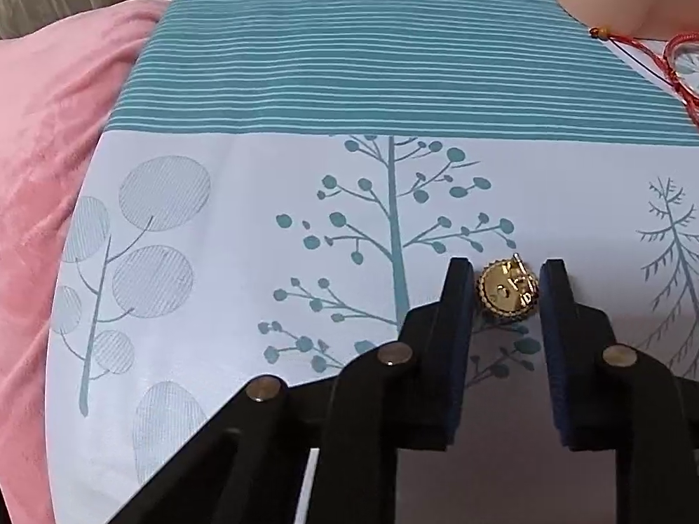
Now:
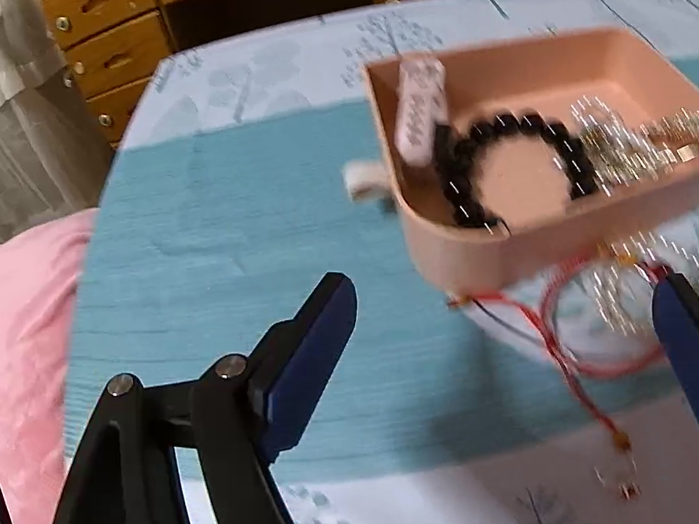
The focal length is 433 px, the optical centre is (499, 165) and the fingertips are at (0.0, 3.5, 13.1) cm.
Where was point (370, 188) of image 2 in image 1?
out of view
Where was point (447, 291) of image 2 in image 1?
[588, 24]
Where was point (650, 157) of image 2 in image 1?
out of view
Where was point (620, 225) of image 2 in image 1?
out of view
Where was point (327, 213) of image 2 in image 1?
out of view
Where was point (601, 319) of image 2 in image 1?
out of view
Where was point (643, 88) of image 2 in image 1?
out of view
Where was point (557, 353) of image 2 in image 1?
[679, 86]
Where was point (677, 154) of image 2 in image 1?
out of view
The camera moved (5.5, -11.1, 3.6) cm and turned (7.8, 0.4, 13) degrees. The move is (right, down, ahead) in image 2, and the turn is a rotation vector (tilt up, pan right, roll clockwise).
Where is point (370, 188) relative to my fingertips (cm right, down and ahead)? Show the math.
In image 1: out of view, so can't triangulate
Estimated depth ≈ 19.9 cm
Right of the camera ≈ -6.1 cm
Down from the camera ≈ 1.1 cm
From the fingertips = (right, down, depth) - fingertips = (-6.1, 1.1, 19.9) - (0.0, 3.5, 13.1) = (-6.1, -2.4, 6.8) cm
Is that point where the fingertips would close? no
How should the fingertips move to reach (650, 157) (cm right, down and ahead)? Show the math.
In image 1: out of view, so can't triangulate
Estimated depth ≈ 21.3 cm
Right of the camera ≈ 7.8 cm
Down from the camera ≈ -0.4 cm
From the fingertips = (right, down, depth) - fingertips = (7.8, -0.4, 21.3) - (0.0, 3.5, 13.1) = (7.8, -3.9, 8.2) cm
Is that point where the fingertips would close? no
